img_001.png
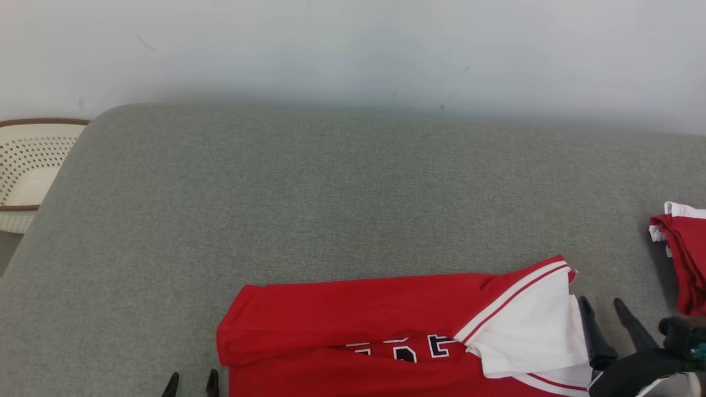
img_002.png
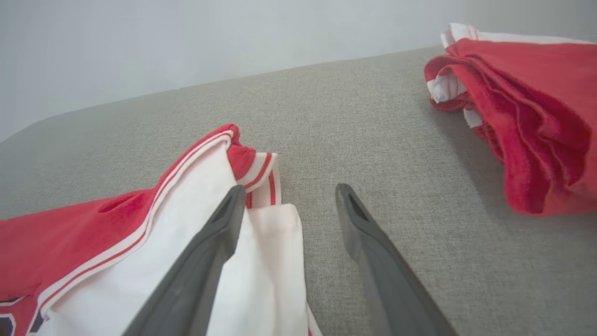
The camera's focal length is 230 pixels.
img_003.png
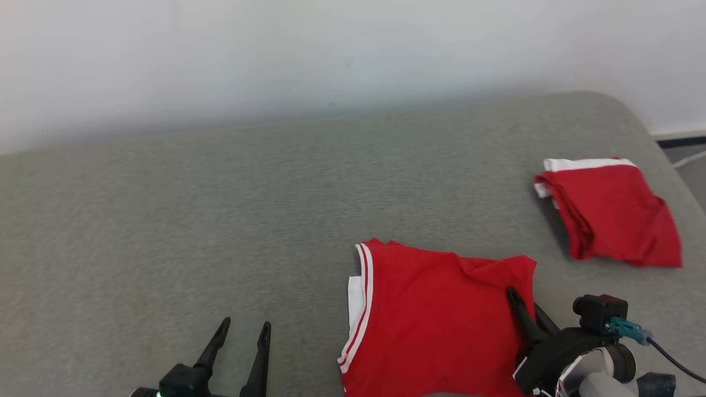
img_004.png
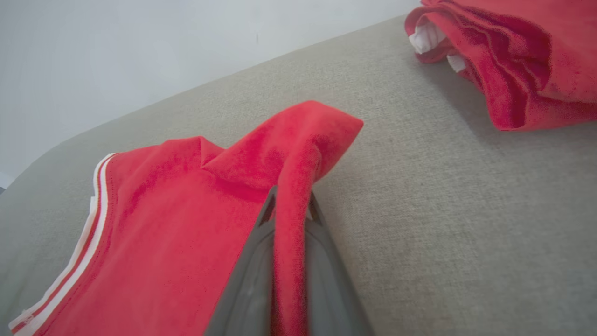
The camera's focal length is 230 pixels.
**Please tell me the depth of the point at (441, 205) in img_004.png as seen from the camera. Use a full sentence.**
The distance between the camera and the point at (441, 205) in img_004.png comes out to 12.1 cm.

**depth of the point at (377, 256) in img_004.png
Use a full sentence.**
The scene depth at the point at (377, 256) in img_004.png is 11.8 cm.

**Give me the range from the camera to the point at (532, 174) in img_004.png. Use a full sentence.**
The camera is separated from the point at (532, 174) in img_004.png by 11.6 cm.

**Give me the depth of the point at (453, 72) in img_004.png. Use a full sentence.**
The camera is separated from the point at (453, 72) in img_004.png by 17.9 cm.

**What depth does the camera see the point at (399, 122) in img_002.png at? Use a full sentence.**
From the lens, the point at (399, 122) in img_002.png is about 18.7 cm away.

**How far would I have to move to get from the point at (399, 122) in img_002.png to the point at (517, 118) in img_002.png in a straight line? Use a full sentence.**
The actual distance between the point at (399, 122) in img_002.png and the point at (517, 118) in img_002.png is close to 8.4 cm.

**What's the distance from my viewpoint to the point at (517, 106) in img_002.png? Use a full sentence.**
The scene depth at the point at (517, 106) in img_002.png is 10.4 cm.

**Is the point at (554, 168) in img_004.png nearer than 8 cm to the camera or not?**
Nope

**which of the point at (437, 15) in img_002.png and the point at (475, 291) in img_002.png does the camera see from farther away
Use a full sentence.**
Of the point at (437, 15) in img_002.png and the point at (475, 291) in img_002.png, the more distant from the viewpoint is the point at (437, 15) in img_002.png.

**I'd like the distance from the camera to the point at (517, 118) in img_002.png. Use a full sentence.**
Measured from the camera, the point at (517, 118) in img_002.png is 10.7 cm away.

